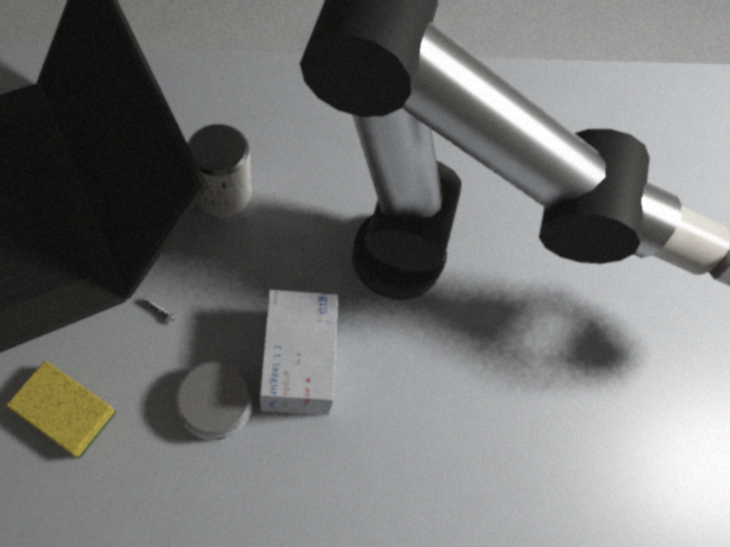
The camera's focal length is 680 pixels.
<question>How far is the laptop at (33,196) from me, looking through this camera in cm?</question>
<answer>84.1</answer>
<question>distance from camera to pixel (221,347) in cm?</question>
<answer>80.7</answer>
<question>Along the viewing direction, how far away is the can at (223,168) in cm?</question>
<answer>78.1</answer>
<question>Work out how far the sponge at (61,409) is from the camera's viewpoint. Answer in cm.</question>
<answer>72.9</answer>
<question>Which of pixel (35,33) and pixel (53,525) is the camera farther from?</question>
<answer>pixel (35,33)</answer>
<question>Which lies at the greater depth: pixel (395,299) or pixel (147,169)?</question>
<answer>pixel (395,299)</answer>
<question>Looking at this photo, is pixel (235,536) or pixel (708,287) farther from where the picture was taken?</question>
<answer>pixel (708,287)</answer>
